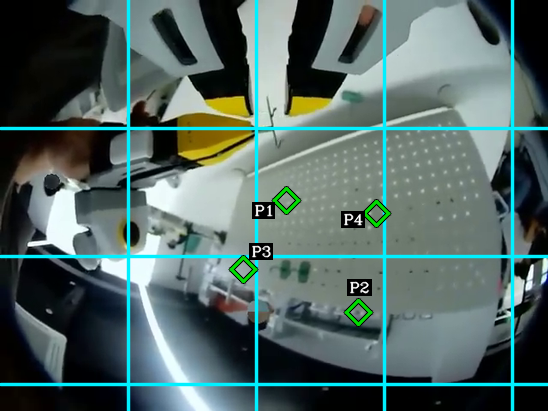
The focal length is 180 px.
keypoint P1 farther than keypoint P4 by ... 0.19 metres.
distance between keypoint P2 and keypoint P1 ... 2.05 metres.
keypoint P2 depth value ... 1.68 metres.
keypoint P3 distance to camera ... 0.48 metres.
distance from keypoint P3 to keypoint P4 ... 0.37 metres.
